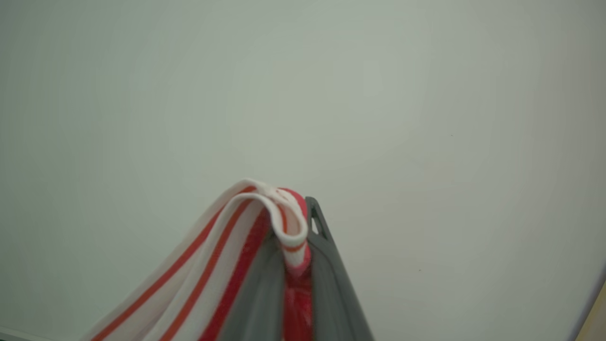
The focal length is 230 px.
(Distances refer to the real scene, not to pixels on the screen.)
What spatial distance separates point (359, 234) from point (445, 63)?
49.9 centimetres

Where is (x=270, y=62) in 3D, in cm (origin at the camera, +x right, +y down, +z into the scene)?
(-7.6, -29.6, 53.8)

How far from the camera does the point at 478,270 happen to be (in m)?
0.54

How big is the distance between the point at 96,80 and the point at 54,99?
0.355 ft

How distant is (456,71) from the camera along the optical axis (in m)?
0.59

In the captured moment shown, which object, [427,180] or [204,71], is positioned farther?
[427,180]

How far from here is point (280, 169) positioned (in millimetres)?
576

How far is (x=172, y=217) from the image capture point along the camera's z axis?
56.0 centimetres

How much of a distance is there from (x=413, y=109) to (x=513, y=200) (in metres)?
0.32

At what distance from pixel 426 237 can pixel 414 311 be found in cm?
22.9

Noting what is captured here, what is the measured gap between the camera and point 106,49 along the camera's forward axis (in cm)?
49.5

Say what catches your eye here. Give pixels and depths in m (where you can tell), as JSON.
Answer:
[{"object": "white-and-red striped band", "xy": [283, 222]}, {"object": "pale wall", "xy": [425, 118], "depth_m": 0.597}]

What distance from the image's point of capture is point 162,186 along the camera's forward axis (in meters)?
0.55

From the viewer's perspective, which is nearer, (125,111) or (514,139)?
(125,111)

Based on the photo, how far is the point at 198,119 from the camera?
1.768 feet

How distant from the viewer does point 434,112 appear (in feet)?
1.96

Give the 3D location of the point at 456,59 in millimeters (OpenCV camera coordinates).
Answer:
(402, -337, 583)
